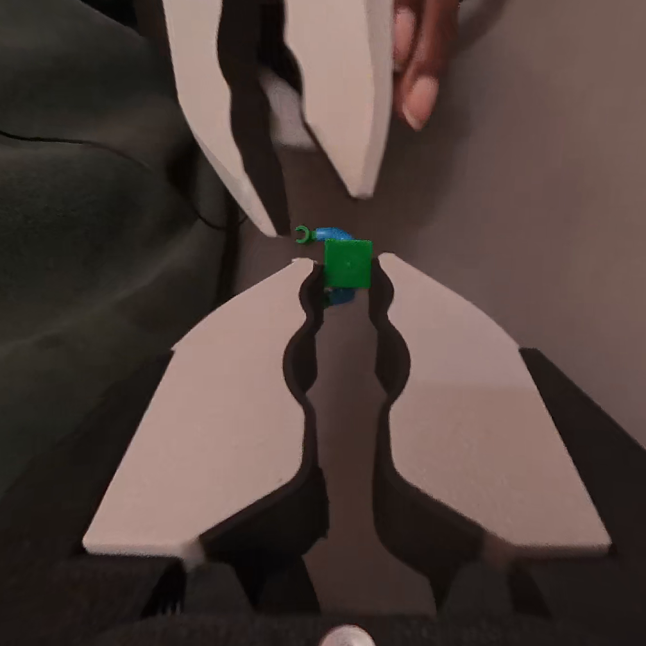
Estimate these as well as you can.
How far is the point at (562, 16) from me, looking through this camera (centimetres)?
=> 20.6
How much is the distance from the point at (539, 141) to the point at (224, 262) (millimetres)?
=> 197
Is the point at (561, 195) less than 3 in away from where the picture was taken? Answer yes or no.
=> No
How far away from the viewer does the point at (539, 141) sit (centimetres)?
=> 19.5
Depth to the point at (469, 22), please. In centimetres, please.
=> 24.2
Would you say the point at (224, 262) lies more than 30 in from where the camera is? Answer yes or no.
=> No
